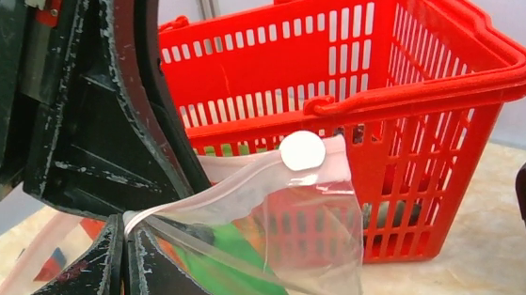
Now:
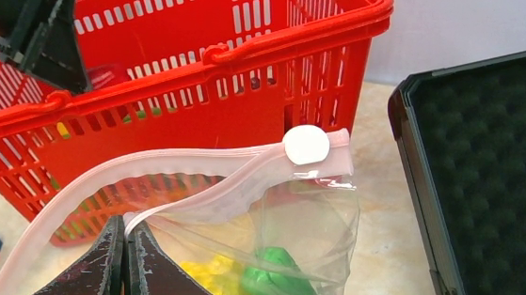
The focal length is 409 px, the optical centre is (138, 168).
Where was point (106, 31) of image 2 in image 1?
[193, 62]
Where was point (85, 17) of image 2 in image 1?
[173, 47]
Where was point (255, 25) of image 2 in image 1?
[351, 68]
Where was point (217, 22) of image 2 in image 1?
[311, 61]
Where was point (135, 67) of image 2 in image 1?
[217, 100]
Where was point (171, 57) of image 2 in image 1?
[257, 93]
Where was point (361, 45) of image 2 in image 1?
[489, 110]
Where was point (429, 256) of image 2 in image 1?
out of view
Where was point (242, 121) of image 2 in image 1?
hidden
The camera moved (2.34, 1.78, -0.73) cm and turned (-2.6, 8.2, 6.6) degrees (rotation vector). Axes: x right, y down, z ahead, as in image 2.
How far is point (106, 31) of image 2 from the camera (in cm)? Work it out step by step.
Match in image 1: (193, 62)
Lens distortion: small
With the camera's turn undone = (193, 62) rotated by (2.6, -8.2, -6.6) degrees = (121, 40)
Disparity in x = 121 − 106 = 15 px
Pixels from centre = 121 − 138 = -17 px
Depth = (focal length × move right − pixels from centre × move ahead) / disparity = (409 × 2.34 − (-17) × (-0.73)) / 15 = (957.06 − 12.41) / 15 = 944.65 / 15 = 63.0 cm
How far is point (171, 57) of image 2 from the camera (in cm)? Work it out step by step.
Match in image 1: (257, 93)
Lens distortion: small
With the camera's turn undone = (257, 93) rotated by (2.6, -8.2, -6.6) degrees = (186, 66)
Disparity in x = 186 − 171 = 15 px
Pixels from centre = 186 − 138 = 48 px
Depth = (focal length × move right − pixels from centre × move ahead) / disparity = (409 × 2.34 − 48 × (-0.73)) / 15 = (957.06 − (-35.04)) / 15 = 992.1 / 15 = 66.1 cm
